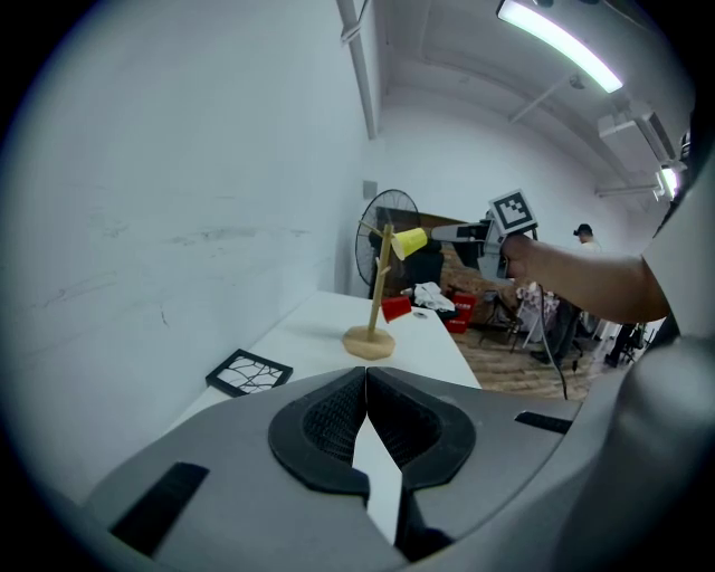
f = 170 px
> Which would the camera see as farther away: the spot at x=358, y=167 or the spot at x=372, y=203? Use a full sentence.
Between the spot at x=358, y=167 and the spot at x=372, y=203, the more distant from the lens is the spot at x=358, y=167.
> Report the depth value at the spot at x=418, y=303. Roughly is fine. Use a full sentence.
The estimated depth of the spot at x=418, y=303 from the camera is 62 inches.
> I want to know how far the spot at x=344, y=148 is from the camera. Roughly is fine. Use a full sentence.
The image puts the spot at x=344, y=148 at a depth of 34 inches.
> Give me the range from the camera to the spot at x=315, y=247. Roughly is fine. Use a full sentence.
In camera coordinates, the spot at x=315, y=247 has a depth of 30 inches.
